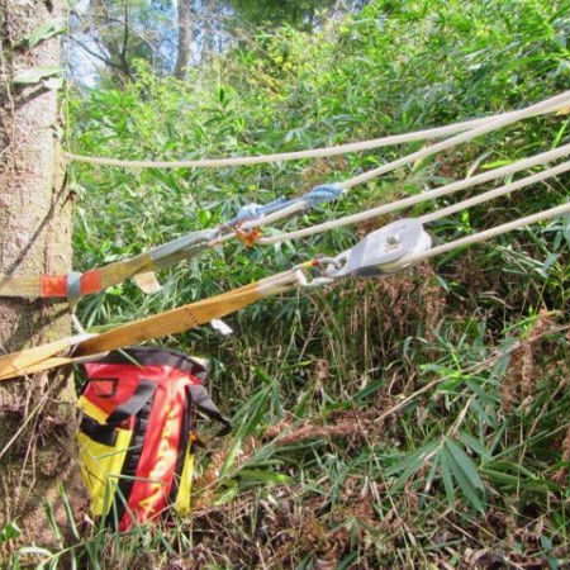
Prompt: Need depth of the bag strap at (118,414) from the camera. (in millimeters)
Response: about 1604 millimeters

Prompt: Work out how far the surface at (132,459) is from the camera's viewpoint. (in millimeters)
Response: about 1630 millimeters

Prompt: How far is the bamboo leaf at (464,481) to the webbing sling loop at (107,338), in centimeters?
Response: about 76.3 centimeters

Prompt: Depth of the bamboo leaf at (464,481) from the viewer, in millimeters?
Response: about 1516 millimeters

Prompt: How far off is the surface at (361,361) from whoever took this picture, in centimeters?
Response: about 194.4 centimeters

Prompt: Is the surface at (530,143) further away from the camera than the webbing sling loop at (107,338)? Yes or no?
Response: yes

